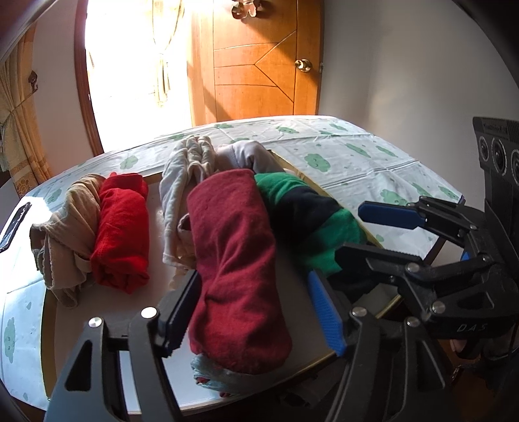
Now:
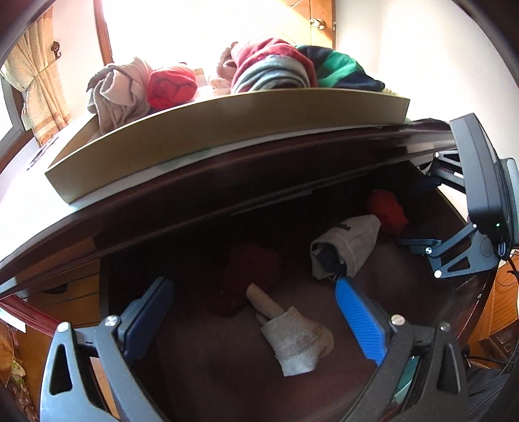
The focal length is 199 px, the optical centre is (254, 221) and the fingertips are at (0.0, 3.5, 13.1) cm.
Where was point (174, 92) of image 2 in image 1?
[124, 281]
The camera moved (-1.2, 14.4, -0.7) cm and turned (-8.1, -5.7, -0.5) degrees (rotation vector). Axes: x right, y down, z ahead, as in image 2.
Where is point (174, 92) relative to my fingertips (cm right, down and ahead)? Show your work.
Same point in image 1: (124, 281)
Lens distortion: too large to triangulate
Estimated depth ~ 14.2 cm
Right of the camera ~ -7.3 cm
Down from the camera ~ -11.8 cm
Offset = (right, down, depth) - fingertips = (-7.3, -11.8, 14.2) - (0.0, 3.5, 13.1) = (-7.3, -15.3, 1.1) cm
Between the fingers? no
